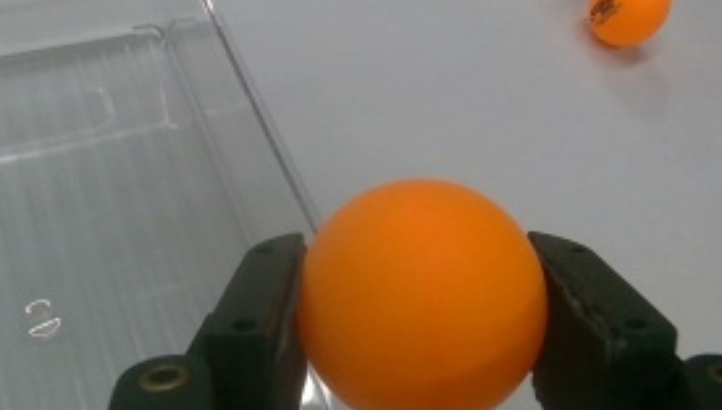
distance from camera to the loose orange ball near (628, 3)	0.294m
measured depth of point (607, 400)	0.068m
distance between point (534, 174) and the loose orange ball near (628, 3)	0.109m
